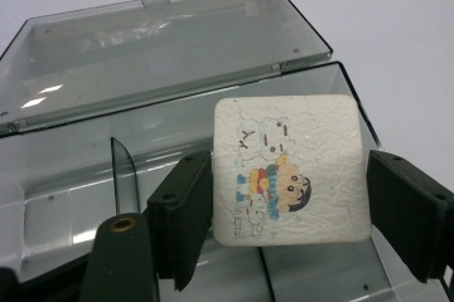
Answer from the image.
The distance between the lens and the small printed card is 91 mm.
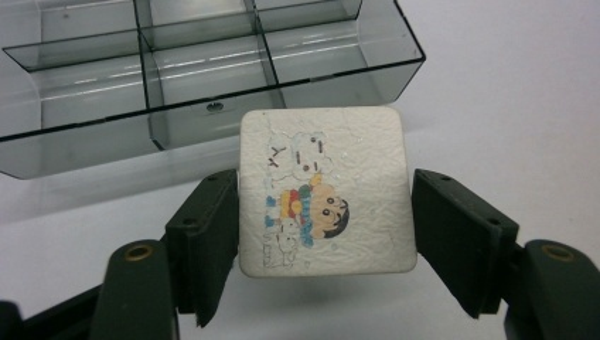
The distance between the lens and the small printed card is 91 mm.
